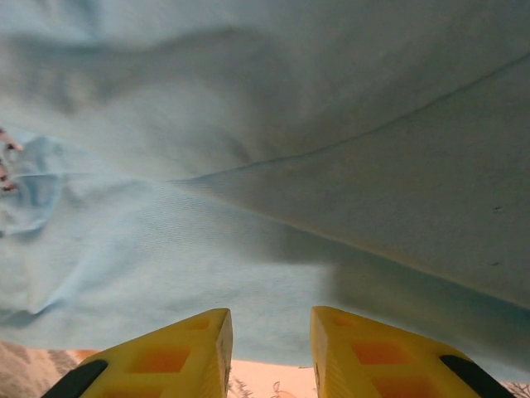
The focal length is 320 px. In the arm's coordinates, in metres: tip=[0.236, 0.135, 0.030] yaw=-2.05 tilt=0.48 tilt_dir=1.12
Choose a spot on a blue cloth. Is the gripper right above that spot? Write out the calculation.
Blue cloth: pixel (267, 161)
Where the gripper would land: (297, 282)
Error right in the picture: about -0.010 m
Error up in the picture: about 0.042 m
Picture right, in the arm's axes = (cos(yaw), sin(yaw)) = (cos(-2.05), sin(-2.05)) = (-0.461, -0.887)
Picture up, in the arm's axes = (-sin(yaw), cos(yaw)) = (0.887, -0.461)
Move = error right * picture right + error up * picture up = -0.010 * (-0.461, -0.887) + 0.042 * (0.887, -0.461) = (0.042, -0.010) m
Target = tip + move = (0.236, 0.135) + (0.042, -0.010) = (0.278, 0.125) m
Distance to move = sqrt(0.042^2 + (-0.010)^2) = 0.043 m
Lined up (within 0.02 m)? 0.043 >= 0.02, so no
